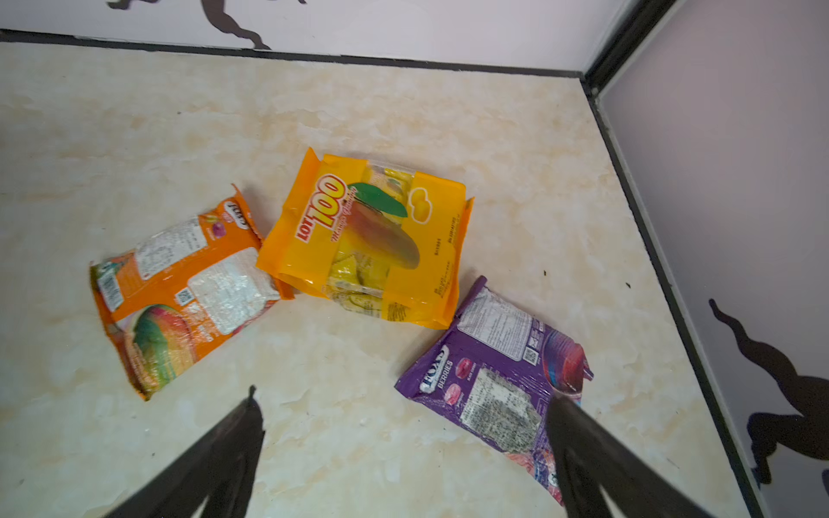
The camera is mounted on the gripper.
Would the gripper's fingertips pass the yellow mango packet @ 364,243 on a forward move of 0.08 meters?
No.
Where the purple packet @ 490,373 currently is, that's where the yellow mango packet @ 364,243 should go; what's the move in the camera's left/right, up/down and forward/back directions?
0.113 meters to the right, 0.108 meters down and 0.006 meters back.
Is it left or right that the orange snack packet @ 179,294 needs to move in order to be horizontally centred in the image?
Right.
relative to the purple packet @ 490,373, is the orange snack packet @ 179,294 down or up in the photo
Up.
